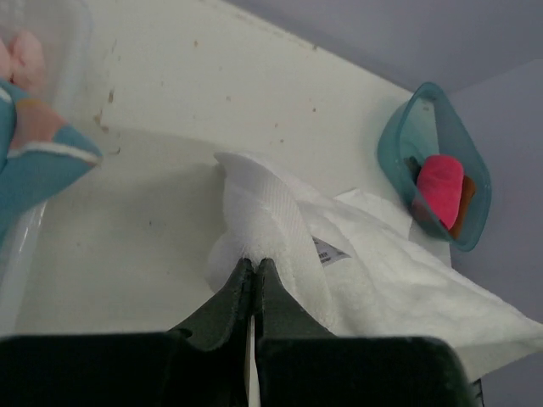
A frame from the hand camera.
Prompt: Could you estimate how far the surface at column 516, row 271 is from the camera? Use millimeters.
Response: Roughly 768mm.

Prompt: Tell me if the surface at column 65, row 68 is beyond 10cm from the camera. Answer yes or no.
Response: Yes

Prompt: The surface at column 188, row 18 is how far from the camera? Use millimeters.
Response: About 463mm.

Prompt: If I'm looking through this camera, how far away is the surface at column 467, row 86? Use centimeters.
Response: The surface at column 467, row 86 sits about 86.5cm away.

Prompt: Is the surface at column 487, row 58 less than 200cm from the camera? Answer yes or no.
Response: Yes

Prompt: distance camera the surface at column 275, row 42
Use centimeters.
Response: It's about 56.1cm away.

